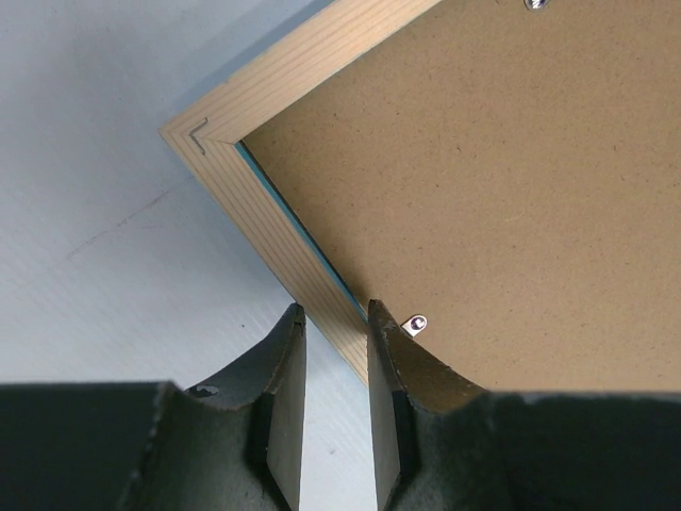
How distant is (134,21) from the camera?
0.124 metres

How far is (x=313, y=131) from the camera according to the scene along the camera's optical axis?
14.5 cm

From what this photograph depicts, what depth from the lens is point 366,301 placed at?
177 mm

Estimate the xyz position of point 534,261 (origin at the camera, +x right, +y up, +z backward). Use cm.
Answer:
(8.3, 0.0, -18.0)

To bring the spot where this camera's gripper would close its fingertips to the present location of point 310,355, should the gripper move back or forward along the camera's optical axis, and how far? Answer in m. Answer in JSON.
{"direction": "forward", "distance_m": 0.032}

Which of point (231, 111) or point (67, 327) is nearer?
point (231, 111)

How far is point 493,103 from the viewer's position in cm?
14.9

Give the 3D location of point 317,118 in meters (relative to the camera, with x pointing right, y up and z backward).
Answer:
(-0.009, 0.049, -0.144)

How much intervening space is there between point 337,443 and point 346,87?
0.165 meters

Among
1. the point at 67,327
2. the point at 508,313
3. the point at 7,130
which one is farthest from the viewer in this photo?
the point at 508,313

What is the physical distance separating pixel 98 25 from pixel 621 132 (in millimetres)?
187

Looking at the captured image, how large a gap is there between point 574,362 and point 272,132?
0.596ft

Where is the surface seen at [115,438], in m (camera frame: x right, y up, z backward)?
(-0.017, -0.013, -0.031)

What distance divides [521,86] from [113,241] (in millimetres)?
156

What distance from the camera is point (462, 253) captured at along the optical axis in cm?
17.2

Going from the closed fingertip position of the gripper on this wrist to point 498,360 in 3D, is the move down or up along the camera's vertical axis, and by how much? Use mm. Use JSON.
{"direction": "down", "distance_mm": 30}

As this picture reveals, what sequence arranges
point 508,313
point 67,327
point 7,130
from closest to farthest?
1. point 7,130
2. point 67,327
3. point 508,313

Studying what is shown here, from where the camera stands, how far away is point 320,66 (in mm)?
128

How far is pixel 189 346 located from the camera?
172 mm

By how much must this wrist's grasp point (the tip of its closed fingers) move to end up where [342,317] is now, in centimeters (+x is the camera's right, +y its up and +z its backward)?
(0.1, -0.5, -1.8)

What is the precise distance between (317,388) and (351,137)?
0.111 metres

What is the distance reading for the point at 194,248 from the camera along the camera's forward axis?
15.5 centimetres

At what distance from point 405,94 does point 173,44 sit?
0.076 meters

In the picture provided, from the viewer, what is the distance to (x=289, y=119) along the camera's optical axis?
143mm

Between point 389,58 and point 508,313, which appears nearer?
point 389,58

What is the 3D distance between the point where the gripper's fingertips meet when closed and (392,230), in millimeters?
39
